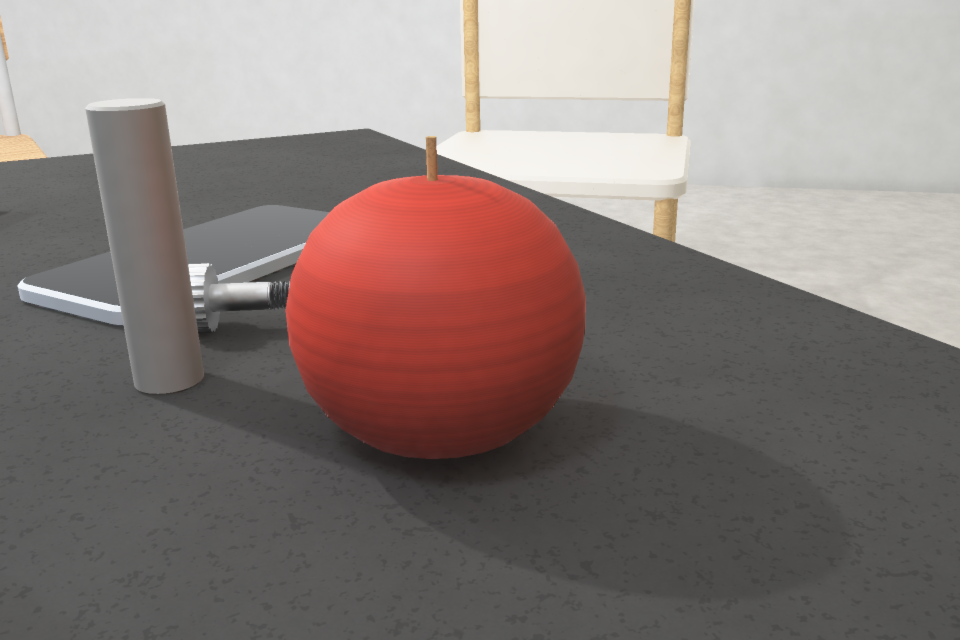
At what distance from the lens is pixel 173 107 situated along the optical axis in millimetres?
3698

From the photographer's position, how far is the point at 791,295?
0.330m

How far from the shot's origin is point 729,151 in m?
3.230

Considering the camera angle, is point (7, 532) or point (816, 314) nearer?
point (7, 532)

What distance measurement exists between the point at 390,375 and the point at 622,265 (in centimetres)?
20.2

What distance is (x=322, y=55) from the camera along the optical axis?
346.4cm

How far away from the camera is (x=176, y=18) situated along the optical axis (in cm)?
355.3

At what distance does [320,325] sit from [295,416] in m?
0.060

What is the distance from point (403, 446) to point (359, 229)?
5.1 centimetres

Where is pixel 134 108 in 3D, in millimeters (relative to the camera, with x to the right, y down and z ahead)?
(-91, -56, 229)

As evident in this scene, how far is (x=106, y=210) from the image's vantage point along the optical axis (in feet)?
0.788

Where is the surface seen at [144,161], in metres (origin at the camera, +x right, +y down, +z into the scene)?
(-0.090, -0.043, 0.234)

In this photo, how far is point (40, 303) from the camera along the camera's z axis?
32.9 cm

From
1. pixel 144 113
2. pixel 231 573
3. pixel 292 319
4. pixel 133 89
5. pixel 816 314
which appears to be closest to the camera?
pixel 231 573

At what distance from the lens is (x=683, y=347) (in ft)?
0.936

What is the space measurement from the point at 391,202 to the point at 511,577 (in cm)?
8.5

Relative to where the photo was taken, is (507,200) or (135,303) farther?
(135,303)
